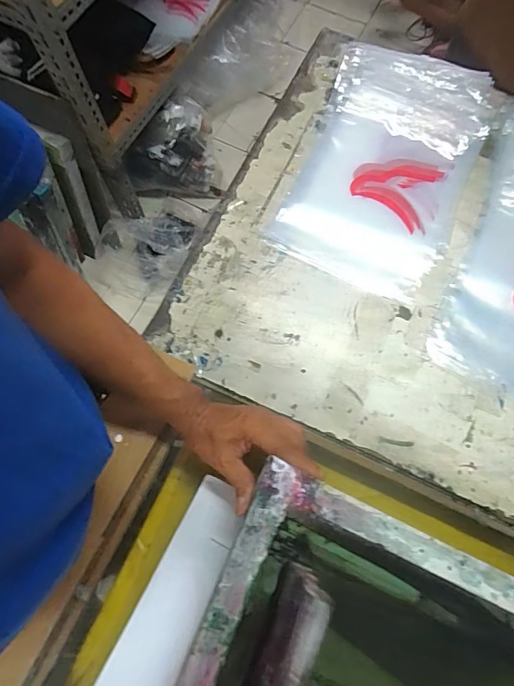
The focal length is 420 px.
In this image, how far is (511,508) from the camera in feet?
1.585

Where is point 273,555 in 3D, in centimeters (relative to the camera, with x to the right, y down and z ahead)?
(1.8, 20.3, 42.9)

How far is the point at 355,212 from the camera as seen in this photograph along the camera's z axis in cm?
58.4

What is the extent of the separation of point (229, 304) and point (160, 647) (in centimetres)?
37.2

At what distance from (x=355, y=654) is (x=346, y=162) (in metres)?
0.586

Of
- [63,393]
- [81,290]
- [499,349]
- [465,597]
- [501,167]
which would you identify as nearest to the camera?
[63,393]

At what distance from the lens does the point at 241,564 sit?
0.388 metres

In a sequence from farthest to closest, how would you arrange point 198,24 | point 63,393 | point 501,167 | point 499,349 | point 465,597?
point 198,24 → point 501,167 → point 499,349 → point 465,597 → point 63,393

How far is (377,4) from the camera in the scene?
5.376ft

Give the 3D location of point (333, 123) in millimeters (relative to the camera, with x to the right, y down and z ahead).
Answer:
(120, -344, 620)

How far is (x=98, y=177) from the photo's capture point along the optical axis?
114.6cm

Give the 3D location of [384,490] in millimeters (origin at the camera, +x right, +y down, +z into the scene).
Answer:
(152, 170, 508)

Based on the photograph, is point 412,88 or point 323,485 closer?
point 323,485

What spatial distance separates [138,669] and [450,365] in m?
0.472

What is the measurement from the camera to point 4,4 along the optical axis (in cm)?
73.0

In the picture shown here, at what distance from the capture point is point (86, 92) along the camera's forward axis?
0.898 m

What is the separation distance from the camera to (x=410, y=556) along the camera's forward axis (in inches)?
15.79

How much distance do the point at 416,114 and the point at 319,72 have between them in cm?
17.9

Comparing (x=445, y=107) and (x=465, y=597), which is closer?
(x=465, y=597)

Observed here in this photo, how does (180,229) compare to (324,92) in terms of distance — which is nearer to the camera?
(324,92)

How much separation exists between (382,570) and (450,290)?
34.9cm

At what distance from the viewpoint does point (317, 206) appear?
23.31 inches

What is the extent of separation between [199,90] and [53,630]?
5.048ft
